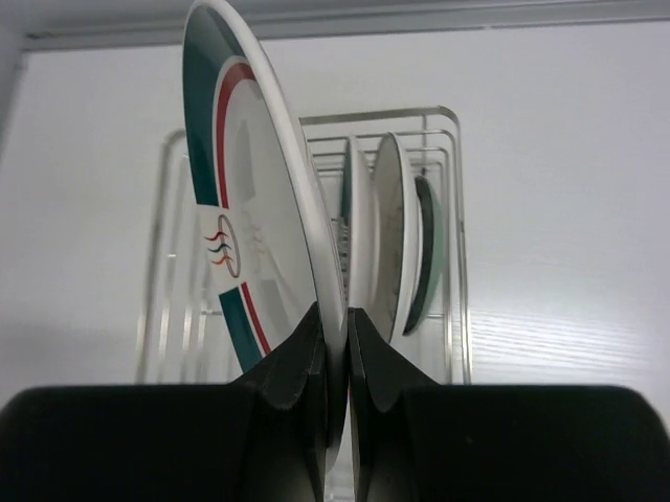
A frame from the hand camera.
am i right that pixel column 169, row 311 is further from camera than pixel column 217, row 275
(yes/no) Answer: yes
If I'm looking through this camera, how far away is pixel column 359, row 110? Answer in metres. Answer: 0.518
What's the range from the camera to pixel column 403, row 20? Answer in metres. Answer: 0.534
